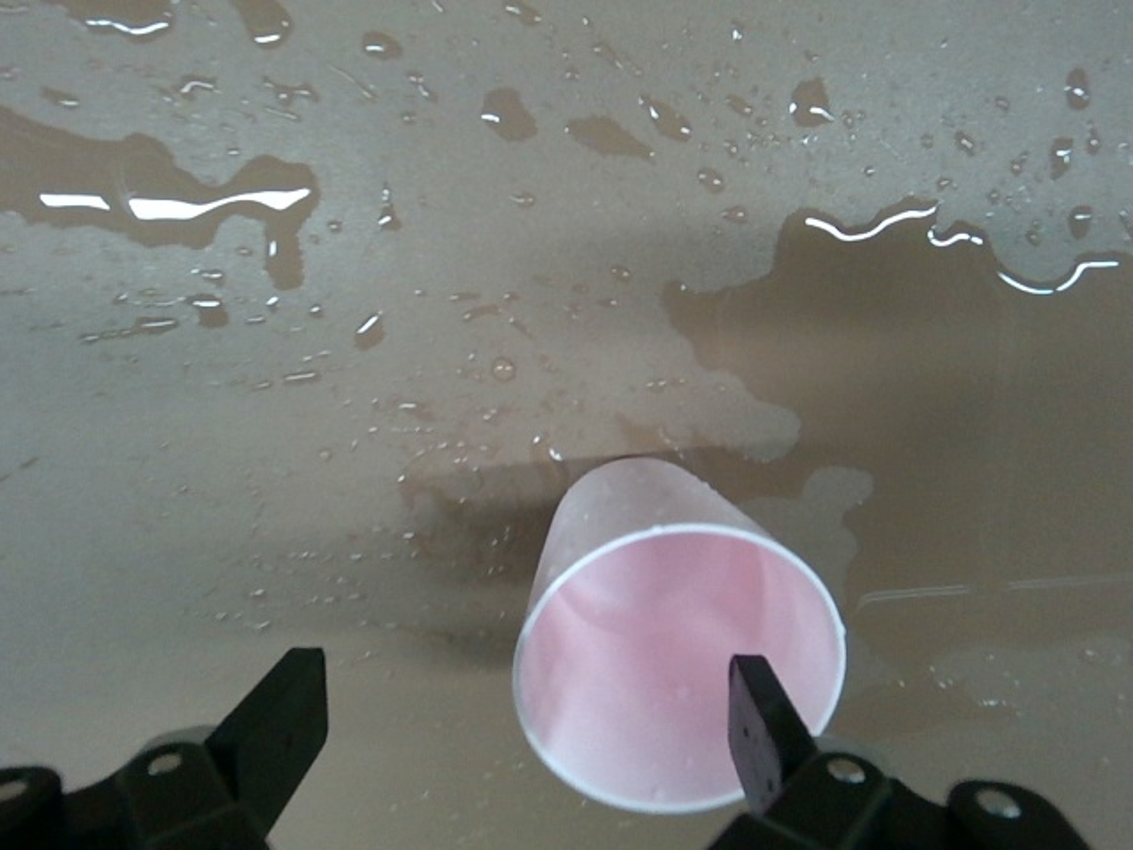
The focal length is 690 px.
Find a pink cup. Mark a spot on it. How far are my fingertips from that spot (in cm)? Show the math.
Where the fingertips would meet: at (528, 692), depth ≈ 16.4 cm
Pink cup: at (650, 668), depth ≈ 21.5 cm
Forward = object depth - fingertip depth = 21.5 - 16.4 = 5.1 cm
Right of the fingertips ≈ 3.5 cm
Down from the fingertips ≈ 1.2 cm
Straight-line distance = √(forward² + right² + down²) = √(5.1² + 3.5² + 1.2²) = 6.3 cm
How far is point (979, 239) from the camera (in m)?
0.217
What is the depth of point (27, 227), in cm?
20.5
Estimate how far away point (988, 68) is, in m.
0.203
